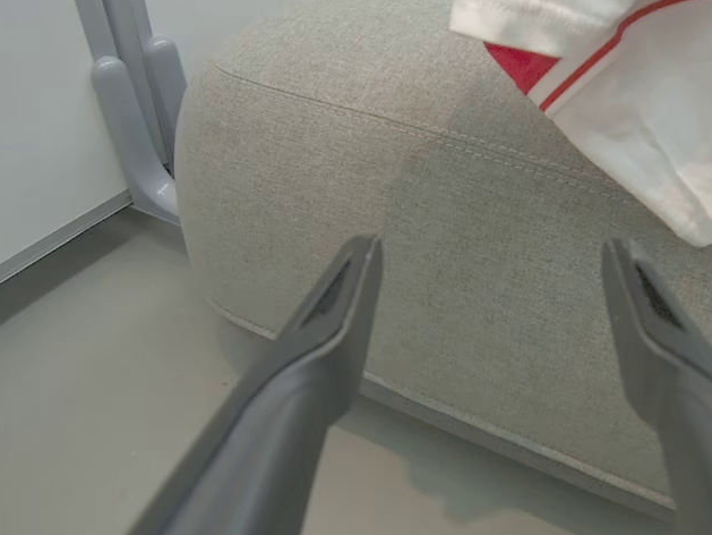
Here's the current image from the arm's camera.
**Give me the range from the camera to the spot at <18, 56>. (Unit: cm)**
~59.8 centimeters

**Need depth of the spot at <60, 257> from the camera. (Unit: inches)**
~30.9 inches

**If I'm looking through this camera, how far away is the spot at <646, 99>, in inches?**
~8.7 inches

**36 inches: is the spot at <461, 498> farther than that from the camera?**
no

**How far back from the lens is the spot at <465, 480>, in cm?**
~51.6 centimeters

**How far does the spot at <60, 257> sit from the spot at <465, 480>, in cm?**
~58.4 centimeters

